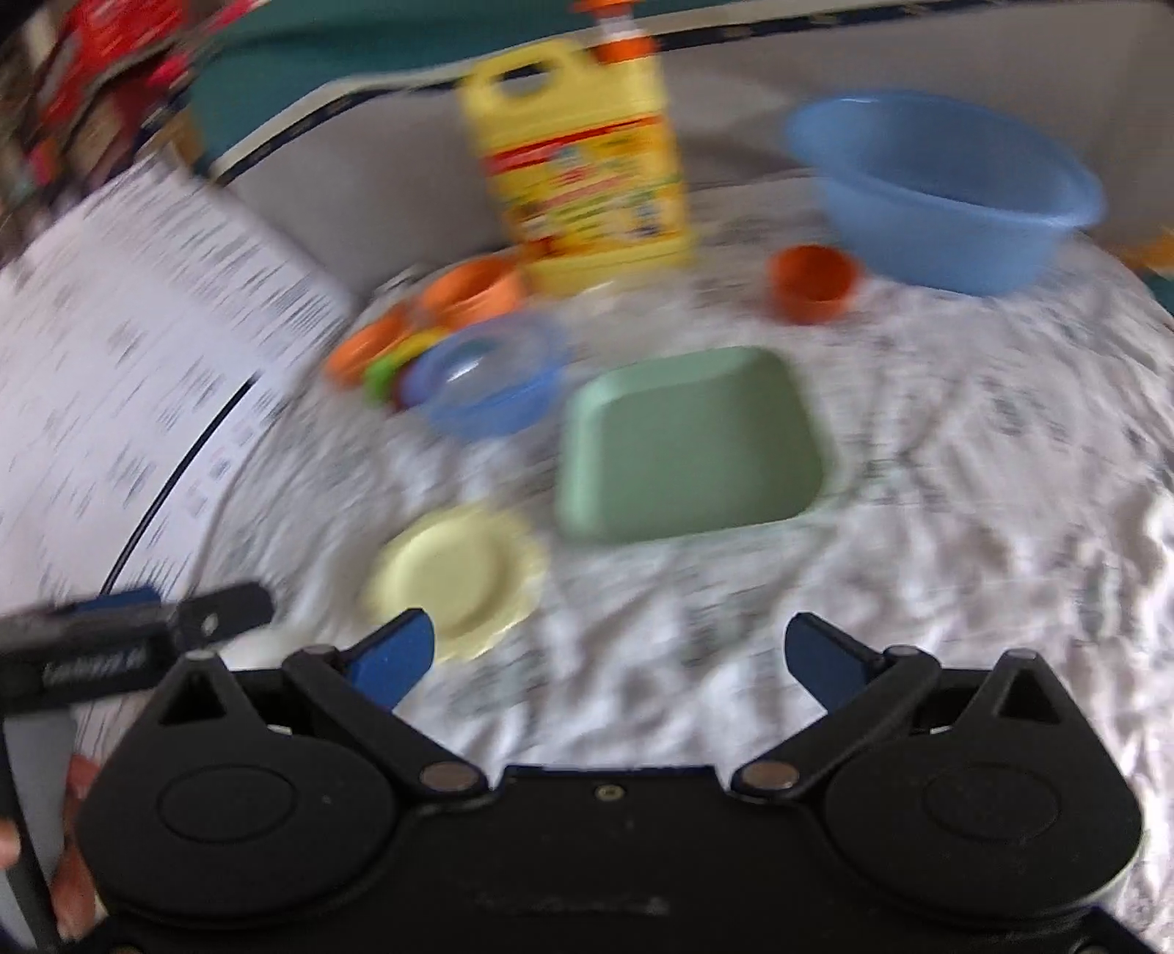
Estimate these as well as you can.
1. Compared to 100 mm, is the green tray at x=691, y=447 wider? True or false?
true
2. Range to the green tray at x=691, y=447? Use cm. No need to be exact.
about 31 cm
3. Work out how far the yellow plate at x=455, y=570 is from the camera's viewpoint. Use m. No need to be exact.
about 0.29 m
